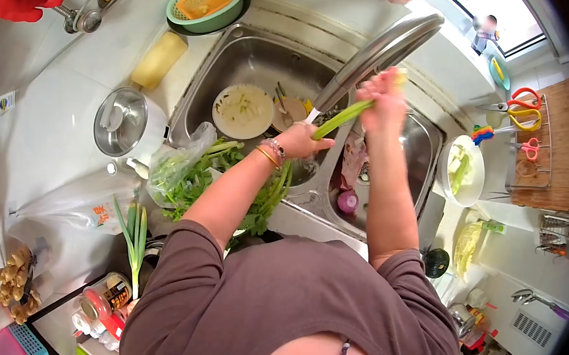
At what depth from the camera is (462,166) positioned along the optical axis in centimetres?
50.8

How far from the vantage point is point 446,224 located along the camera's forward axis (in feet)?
1.878

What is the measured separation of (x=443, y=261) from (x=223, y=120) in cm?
81.0

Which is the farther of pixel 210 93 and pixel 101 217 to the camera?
pixel 210 93

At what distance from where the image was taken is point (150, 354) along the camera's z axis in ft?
0.379

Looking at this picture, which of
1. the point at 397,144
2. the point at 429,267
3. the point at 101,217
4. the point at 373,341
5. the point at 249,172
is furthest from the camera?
the point at 429,267

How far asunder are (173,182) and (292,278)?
376 mm

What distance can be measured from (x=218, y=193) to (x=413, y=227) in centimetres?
32.8

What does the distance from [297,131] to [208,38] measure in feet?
1.350

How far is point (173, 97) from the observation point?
1.690ft

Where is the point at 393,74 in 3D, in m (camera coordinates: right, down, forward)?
(0.178, -0.163, 0.292)

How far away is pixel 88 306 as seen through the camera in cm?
36.7

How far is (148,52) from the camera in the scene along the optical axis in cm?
44.1

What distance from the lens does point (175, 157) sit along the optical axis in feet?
1.572

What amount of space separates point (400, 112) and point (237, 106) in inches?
19.68

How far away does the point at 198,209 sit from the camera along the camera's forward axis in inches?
12.22

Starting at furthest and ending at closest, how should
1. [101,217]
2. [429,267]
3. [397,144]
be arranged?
[429,267], [101,217], [397,144]

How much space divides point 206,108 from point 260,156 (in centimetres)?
34.7

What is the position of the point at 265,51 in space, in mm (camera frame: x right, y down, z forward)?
(-58, -457, 698)

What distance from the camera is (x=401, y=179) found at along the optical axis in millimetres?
318

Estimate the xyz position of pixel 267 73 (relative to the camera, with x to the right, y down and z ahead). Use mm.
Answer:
(-52, -371, 716)

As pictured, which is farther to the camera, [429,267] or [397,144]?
[429,267]

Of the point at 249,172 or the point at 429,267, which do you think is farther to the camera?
the point at 429,267
